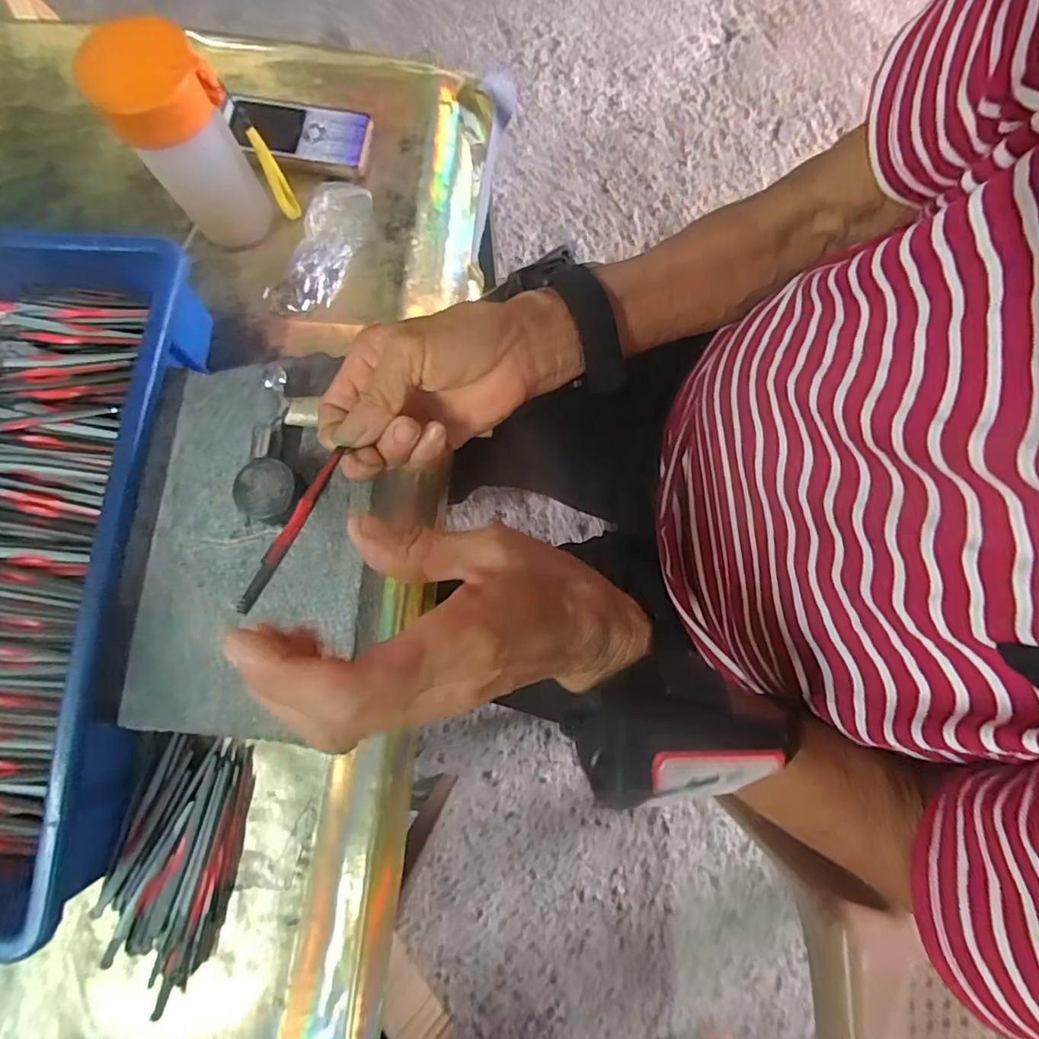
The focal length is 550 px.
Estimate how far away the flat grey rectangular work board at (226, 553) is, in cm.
34.0
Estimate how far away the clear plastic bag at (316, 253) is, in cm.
43.6
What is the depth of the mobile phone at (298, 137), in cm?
45.9
